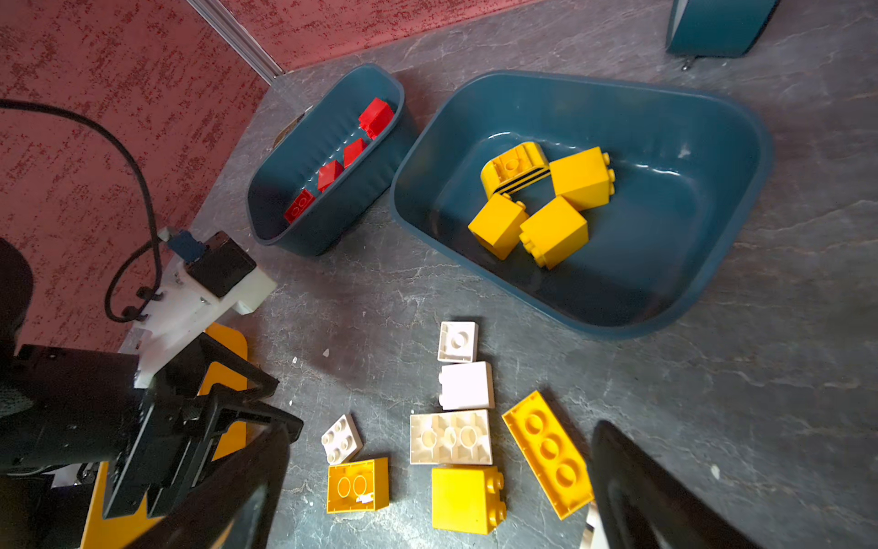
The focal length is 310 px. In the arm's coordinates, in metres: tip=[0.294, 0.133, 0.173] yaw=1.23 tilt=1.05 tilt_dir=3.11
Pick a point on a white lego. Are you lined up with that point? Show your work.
White lego: at (452, 435)
Where the gripper would land if it went straight down: (531, 444)
Error right in the image ≈ -0.053 m
Error up in the image ≈ 0.007 m
Image right, in the arm's axes = (cos(yaw), sin(yaw)) = (cos(1.23), sin(1.23)) = (0.334, 0.942)
Image up, in the arm's axes = (-sin(yaw), cos(yaw)) = (-0.942, 0.334)
Move = error right · image right + error up · image up = -0.053 · (0.334, 0.942) + 0.007 · (-0.942, 0.334) = (-0.024, -0.048) m
Target = tip + move = (0.294, 0.133) + (-0.024, -0.048) = (0.270, 0.085) m
Distance to move = √((-0.024)² + (-0.048)²) = 0.054 m
Lined up (within 0.02 m)? 0.054 ≥ 0.02, so no
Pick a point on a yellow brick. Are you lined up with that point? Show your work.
Yellow brick: at (553, 237)
Where the gripper would land if it went straight down: (531, 444)
Error right in the image ≈ 0.043 m
Error up in the image ≈ 0.130 m
Image right, in the arm's axes = (cos(yaw), sin(yaw)) = (cos(1.23), sin(1.23)) = (0.334, 0.942)
Image up, in the arm's axes = (-sin(yaw), cos(yaw)) = (-0.942, 0.334)
Move = error right · image right + error up · image up = 0.043 · (0.334, 0.942) + 0.130 · (-0.942, 0.334) = (-0.108, 0.084) m
Target = tip + move = (0.294, 0.133) + (-0.108, 0.084) = (0.186, 0.217) m
Distance to move = √((-0.108)² + 0.084²) = 0.137 m
Lined up (within 0.02 m)? 0.137 ≥ 0.02, so no
